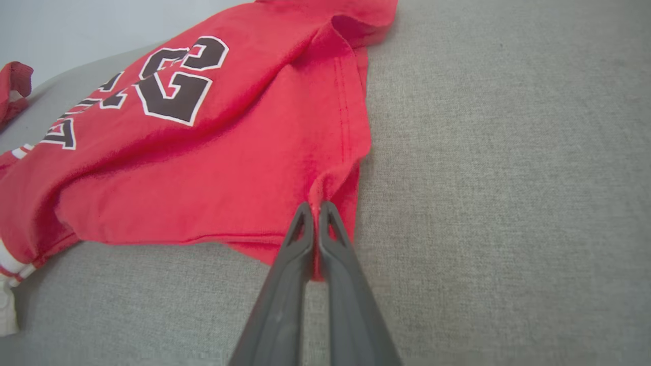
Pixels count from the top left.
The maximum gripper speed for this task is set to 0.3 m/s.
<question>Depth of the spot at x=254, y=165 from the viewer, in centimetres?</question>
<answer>15.6 centimetres</answer>
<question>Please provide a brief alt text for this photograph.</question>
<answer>Gripper pinching a red sports jersey</answer>
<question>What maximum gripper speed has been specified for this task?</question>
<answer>The maximum gripper speed is 0.3 m/s.</answer>
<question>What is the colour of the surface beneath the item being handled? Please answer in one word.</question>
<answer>Grey</answer>
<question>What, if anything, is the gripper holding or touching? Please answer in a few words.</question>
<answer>The edge of a red jersey</answer>
